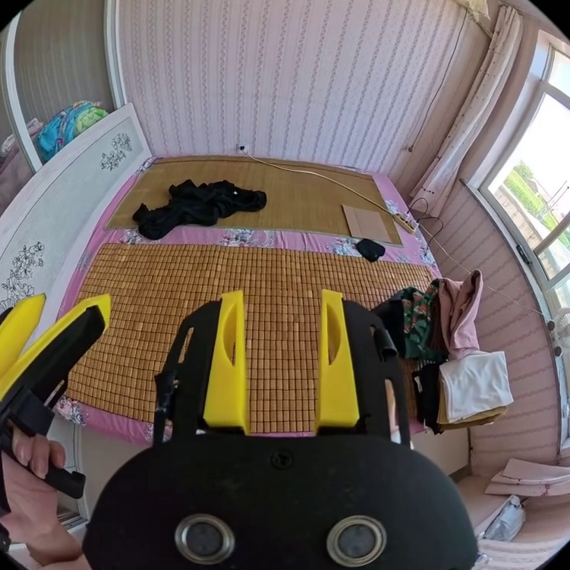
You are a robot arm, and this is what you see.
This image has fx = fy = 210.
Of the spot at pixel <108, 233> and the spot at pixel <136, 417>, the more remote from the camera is the spot at pixel <108, 233>.
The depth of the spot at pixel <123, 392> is 62.0 cm.
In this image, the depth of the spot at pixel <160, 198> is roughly 118.4 cm.
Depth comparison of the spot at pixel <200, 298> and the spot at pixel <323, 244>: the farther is the spot at pixel <323, 244>.
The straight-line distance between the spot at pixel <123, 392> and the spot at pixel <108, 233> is 92.2 cm.
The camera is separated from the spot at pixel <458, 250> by 150.2 cm.
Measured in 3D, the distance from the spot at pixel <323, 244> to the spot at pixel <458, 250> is 136.0 cm.
